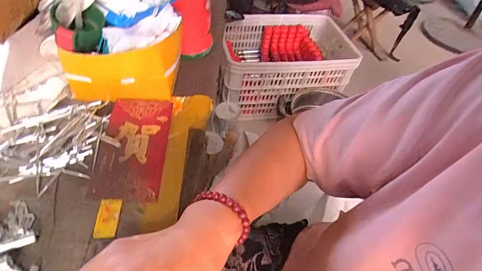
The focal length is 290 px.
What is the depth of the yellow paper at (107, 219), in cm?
33.3
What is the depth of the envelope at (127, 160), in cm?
40.0
